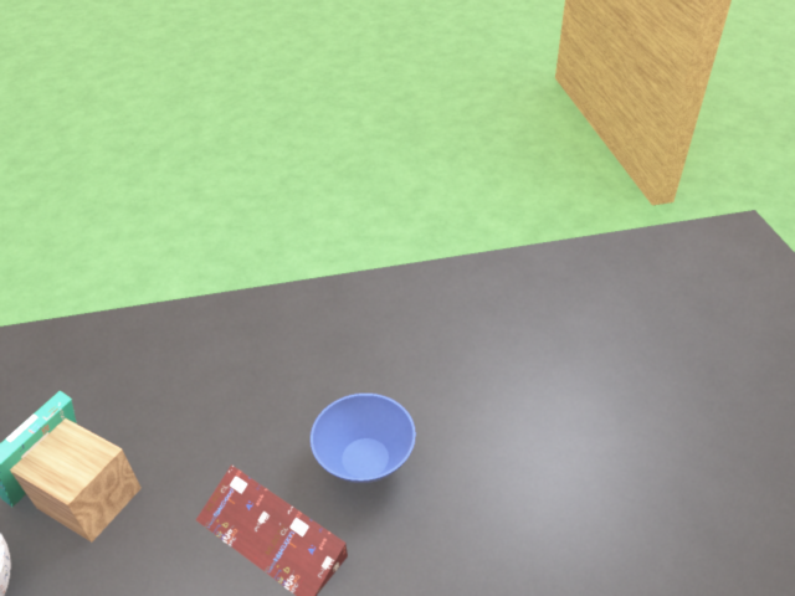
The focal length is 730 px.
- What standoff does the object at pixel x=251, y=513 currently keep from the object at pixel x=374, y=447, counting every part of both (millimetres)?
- approx. 45 millimeters
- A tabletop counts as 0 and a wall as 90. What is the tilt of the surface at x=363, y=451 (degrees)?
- approx. 0 degrees
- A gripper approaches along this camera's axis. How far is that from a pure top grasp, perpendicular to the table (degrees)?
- approx. 46 degrees
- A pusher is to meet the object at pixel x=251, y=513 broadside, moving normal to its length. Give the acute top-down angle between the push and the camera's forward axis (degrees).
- approx. 36 degrees
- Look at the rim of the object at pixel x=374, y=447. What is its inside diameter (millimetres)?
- approx. 100 millimeters
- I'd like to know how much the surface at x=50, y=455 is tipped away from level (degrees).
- approx. 0 degrees
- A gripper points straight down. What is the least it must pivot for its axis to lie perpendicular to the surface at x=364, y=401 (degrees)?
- approx. 66 degrees
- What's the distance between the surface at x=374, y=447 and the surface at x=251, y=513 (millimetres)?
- approx. 141 millimeters
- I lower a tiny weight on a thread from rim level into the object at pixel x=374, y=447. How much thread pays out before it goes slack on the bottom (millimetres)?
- approx. 41 millimeters
